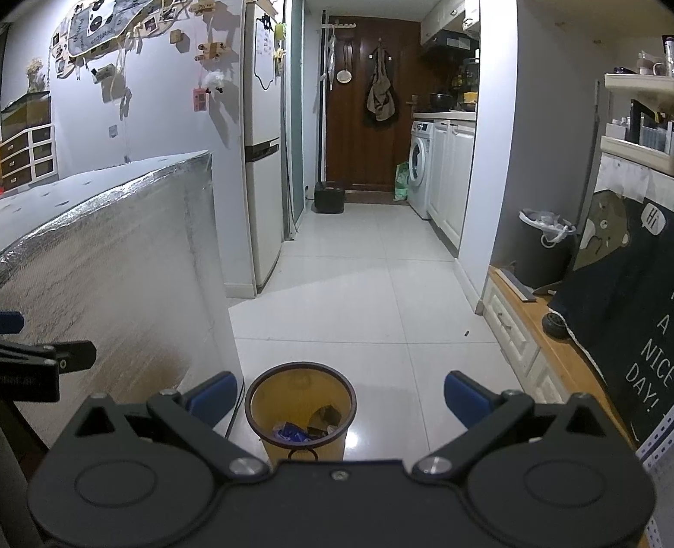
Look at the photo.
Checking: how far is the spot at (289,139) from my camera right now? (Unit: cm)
188 cm

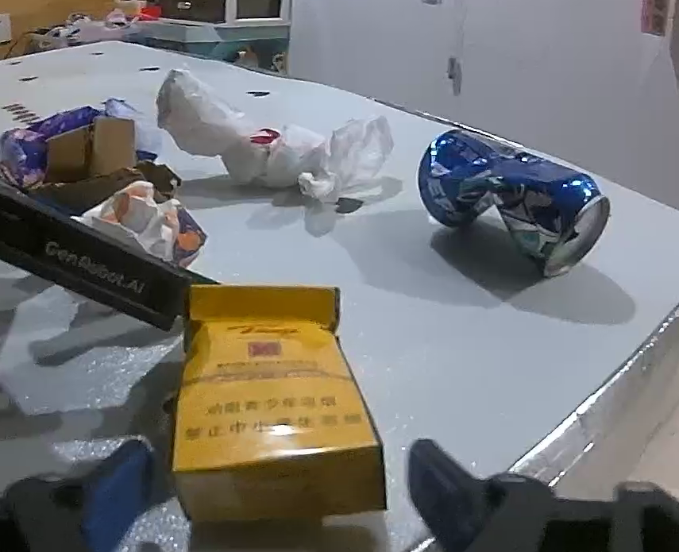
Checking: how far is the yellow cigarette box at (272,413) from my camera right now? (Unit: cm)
13 cm

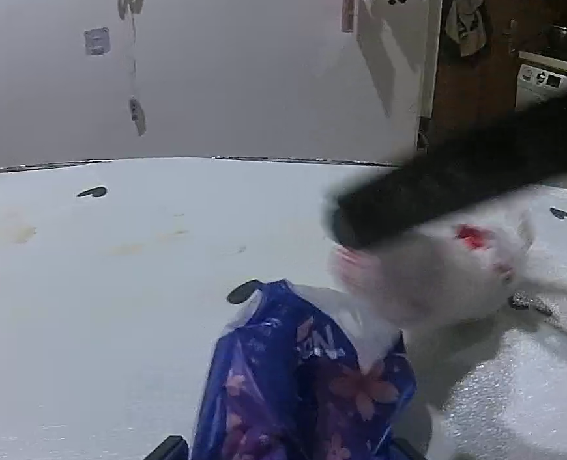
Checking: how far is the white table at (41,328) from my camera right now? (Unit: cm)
23 cm

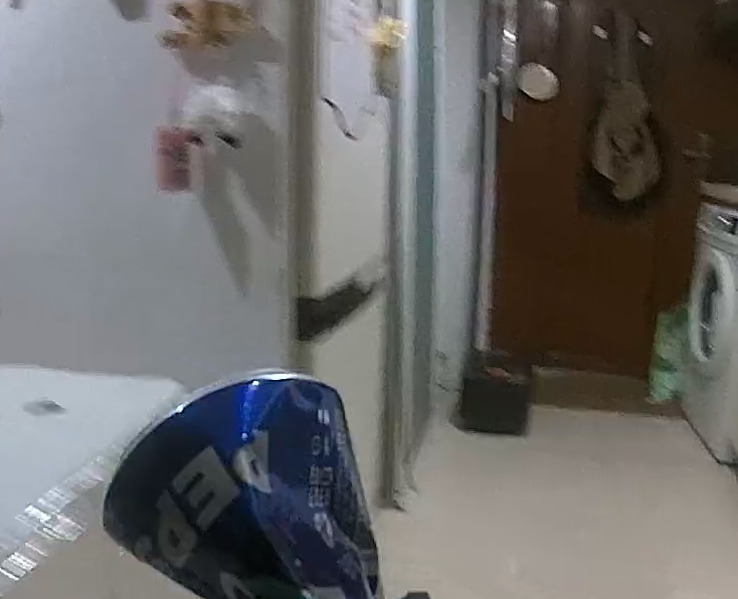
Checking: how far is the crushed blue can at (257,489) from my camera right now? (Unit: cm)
11 cm

